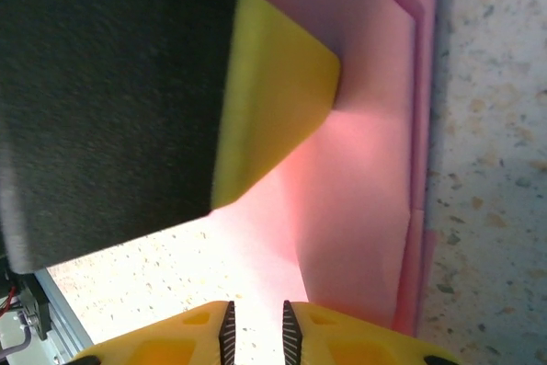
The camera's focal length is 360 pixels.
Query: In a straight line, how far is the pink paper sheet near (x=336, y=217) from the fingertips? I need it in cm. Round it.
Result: 3 centimetres
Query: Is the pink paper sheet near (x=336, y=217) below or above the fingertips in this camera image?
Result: above
